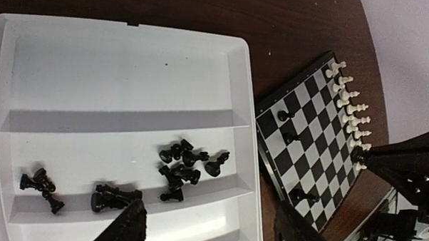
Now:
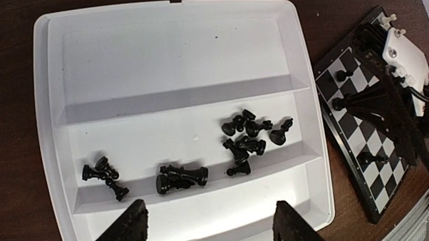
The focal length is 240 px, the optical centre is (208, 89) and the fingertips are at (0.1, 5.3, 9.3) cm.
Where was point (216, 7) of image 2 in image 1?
[171, 36]
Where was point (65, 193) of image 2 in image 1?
[2, 199]
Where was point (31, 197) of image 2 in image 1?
out of view
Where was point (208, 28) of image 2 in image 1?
[159, 55]
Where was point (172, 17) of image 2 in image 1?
[127, 38]
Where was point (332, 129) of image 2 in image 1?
[267, 165]
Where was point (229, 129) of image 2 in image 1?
[166, 157]
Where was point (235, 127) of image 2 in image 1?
[172, 156]
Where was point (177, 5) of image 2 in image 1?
[133, 28]
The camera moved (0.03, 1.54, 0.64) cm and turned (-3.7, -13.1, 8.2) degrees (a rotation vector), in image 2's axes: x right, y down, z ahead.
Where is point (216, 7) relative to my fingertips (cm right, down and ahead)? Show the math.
In image 1: (171, 36)
Lens distortion: too large to triangulate
Depth by eye ≈ 24.1 cm
Right of the camera ≈ 0.8 cm
Down from the camera ≈ -8.6 cm
From the fingertips = (right, down, depth) - fingertips = (0.8, -8.6, 24.1) - (0.1, 5.3, 9.3) = (0.7, -13.9, 14.8) cm
Between the fingers? no
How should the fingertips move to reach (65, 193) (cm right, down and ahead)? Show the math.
In image 1: (2, 199)
Lens distortion: too large to triangulate
Depth by eye ≈ 16.7 cm
Right of the camera ≈ -12.3 cm
Down from the camera ≈ 8.9 cm
From the fingertips = (right, down, depth) - fingertips = (-12.3, 8.9, 16.7) - (0.1, 5.3, 9.3) = (-12.4, 3.6, 7.4) cm
Between the fingers? no
